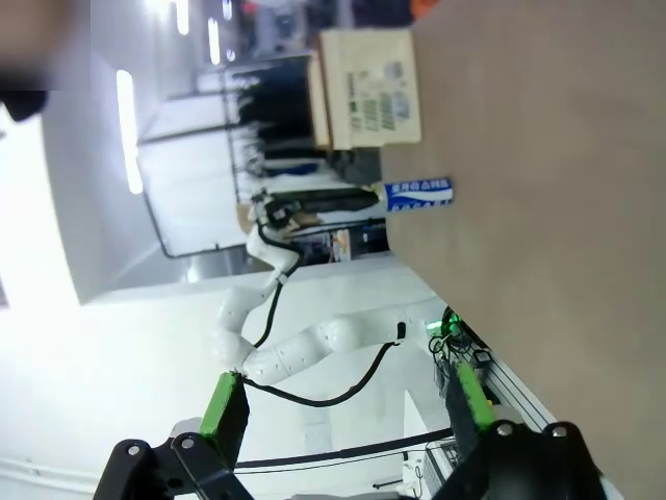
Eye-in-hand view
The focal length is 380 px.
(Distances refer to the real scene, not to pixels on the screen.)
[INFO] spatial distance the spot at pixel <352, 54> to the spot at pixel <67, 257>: 74.2 in
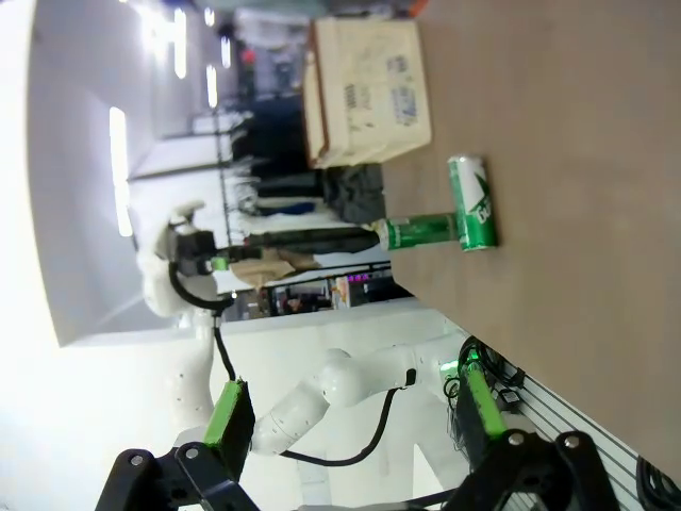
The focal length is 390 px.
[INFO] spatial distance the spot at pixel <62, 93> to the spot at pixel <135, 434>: 84.9 in
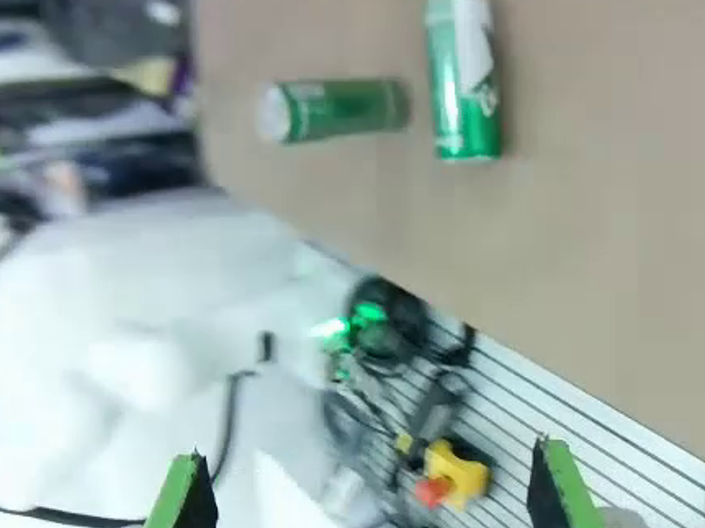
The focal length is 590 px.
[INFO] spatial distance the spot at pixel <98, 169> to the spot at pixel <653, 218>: 89.5 in
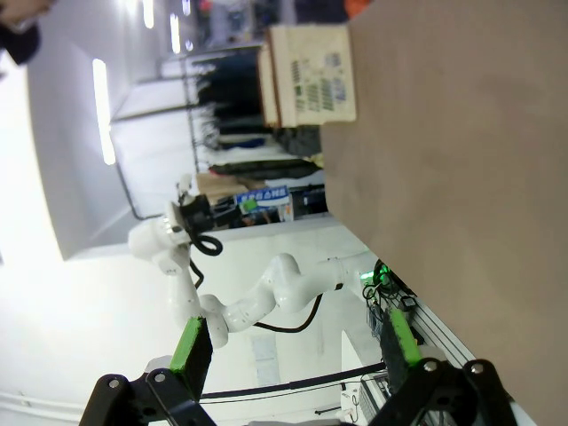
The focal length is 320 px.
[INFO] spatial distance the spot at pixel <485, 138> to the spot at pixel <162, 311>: 72.7 in
